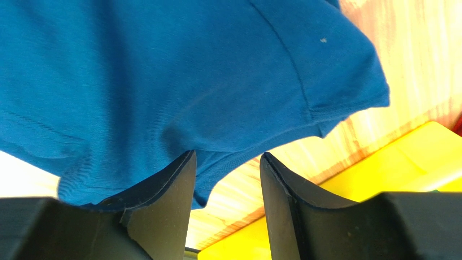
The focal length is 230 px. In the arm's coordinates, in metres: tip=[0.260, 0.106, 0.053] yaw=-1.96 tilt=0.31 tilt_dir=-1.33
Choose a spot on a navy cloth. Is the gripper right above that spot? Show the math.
Navy cloth: pixel (142, 80)
Where the gripper would land: (217, 127)
Offset right in the image: about -0.045 m
Offset up in the image: about 0.040 m
Image right, in the arm's axes = (cos(yaw), sin(yaw)) = (cos(-1.96), sin(-1.96)) = (-0.379, -0.925)
Image up, in the arm's axes = (-sin(yaw), cos(yaw)) = (0.925, -0.379)
Move = offset right * image right + offset up * image up = -0.045 * (-0.379, -0.925) + 0.040 * (0.925, -0.379) = (0.054, 0.026) m
Target = tip + move = (0.260, 0.106) + (0.054, 0.026) = (0.314, 0.132) m
Length of the move = sqrt(0.054^2 + 0.026^2) = 0.060 m
Lined up (within 0.02 m)? 0.060 >= 0.02, so no
